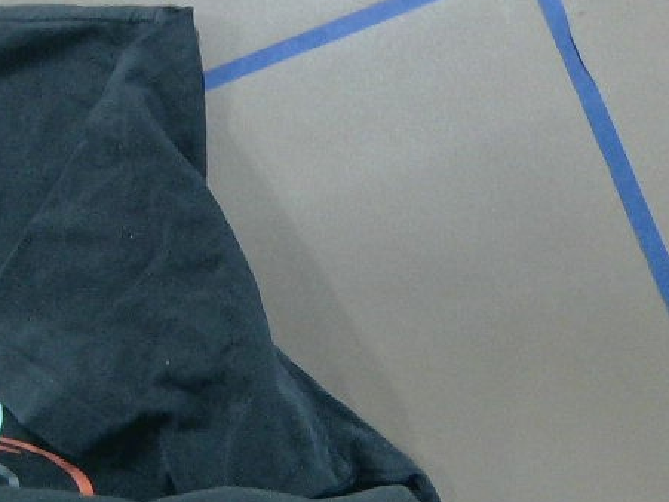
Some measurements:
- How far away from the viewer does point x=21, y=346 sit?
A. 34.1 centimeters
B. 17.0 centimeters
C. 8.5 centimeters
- A
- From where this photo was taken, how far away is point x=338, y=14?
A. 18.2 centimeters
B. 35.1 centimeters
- B
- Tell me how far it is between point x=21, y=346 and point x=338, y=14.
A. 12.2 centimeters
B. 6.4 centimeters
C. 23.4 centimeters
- C
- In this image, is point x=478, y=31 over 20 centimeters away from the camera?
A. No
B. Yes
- B
